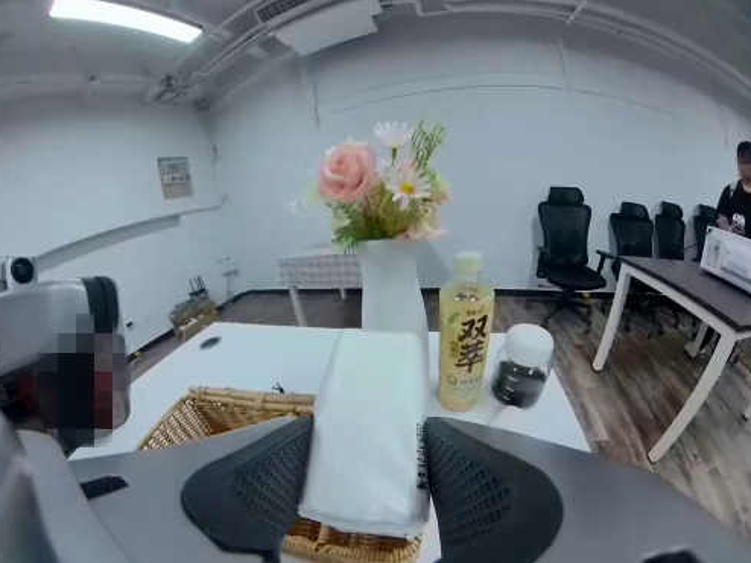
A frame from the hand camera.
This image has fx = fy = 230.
Q: What's the minimum gripper opening that fits around the yellow bottle @ (462, 333)?
a. 3.6 cm b. 5.5 cm c. 12.5 cm d. 8.3 cm
A: b
Q: i need the depth for the small dark jar @ (522, 365)
a. 24.6 cm b. 12.4 cm
A: a
